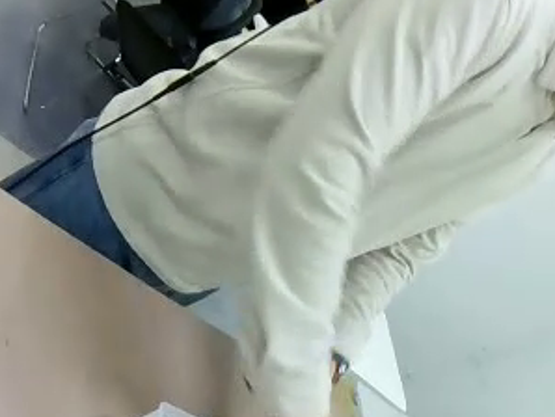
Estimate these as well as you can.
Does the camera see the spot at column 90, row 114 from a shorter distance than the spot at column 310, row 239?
no

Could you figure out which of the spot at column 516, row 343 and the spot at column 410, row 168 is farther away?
The spot at column 516, row 343 is deeper.

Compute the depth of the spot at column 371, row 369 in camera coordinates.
Approximately 161.0 cm.

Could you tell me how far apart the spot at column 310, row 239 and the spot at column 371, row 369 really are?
Best guess: 105.7 cm.

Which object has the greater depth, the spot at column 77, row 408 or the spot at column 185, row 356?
The spot at column 185, row 356 is the farther one.

